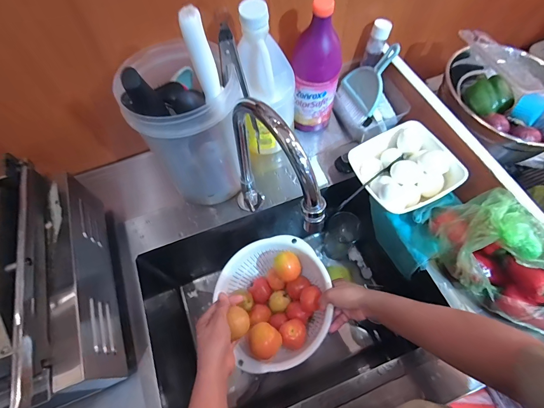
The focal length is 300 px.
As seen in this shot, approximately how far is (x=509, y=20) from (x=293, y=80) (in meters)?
0.584

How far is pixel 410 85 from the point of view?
22.28 inches

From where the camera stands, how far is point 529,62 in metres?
0.582

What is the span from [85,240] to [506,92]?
0.746m

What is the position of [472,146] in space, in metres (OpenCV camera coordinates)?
(0.322, -0.092, 0.488)

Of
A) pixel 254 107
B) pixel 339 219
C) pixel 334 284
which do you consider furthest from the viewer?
pixel 339 219

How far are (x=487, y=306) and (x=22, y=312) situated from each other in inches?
24.20

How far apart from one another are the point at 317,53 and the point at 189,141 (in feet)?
0.848

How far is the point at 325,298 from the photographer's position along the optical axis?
20.53 inches

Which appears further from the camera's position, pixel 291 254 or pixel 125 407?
pixel 291 254

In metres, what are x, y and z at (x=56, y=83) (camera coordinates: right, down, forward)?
(-0.334, -0.187, 0.470)

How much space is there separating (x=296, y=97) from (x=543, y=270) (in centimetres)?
45.9

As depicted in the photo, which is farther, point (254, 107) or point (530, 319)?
point (530, 319)

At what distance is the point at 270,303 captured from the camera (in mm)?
611

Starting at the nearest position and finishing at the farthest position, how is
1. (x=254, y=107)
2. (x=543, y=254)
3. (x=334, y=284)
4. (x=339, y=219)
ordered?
(x=254, y=107)
(x=543, y=254)
(x=334, y=284)
(x=339, y=219)

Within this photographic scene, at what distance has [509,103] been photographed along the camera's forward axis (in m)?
0.540

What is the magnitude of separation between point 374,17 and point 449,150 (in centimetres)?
29.4

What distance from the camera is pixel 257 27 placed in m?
0.419

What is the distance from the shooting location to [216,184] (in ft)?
1.747

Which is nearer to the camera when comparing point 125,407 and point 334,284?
point 125,407

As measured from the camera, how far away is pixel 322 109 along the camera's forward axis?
0.580m

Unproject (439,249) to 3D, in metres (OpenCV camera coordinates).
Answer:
(0.277, 0.076, 0.503)

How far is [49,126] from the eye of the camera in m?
0.511
